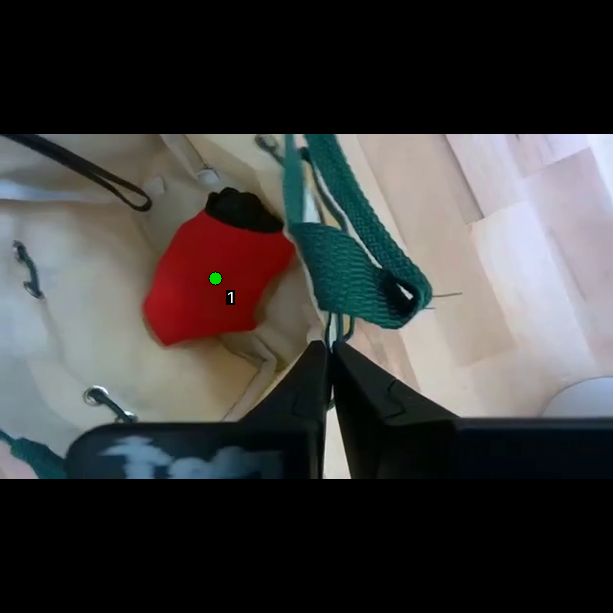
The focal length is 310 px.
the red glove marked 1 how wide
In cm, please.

Roughly 6.6 cm.

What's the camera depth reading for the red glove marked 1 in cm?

Roughly 18.8 cm.

